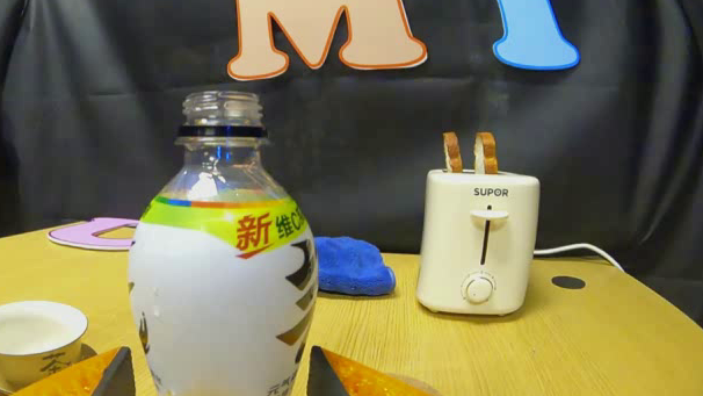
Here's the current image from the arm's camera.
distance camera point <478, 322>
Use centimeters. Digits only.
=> 41.2
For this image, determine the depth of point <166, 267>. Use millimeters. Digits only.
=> 102
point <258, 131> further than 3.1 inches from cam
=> Yep.
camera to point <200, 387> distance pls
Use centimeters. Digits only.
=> 10.8
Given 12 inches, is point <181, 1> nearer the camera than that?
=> Nope.
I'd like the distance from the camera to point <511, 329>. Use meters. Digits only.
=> 0.388
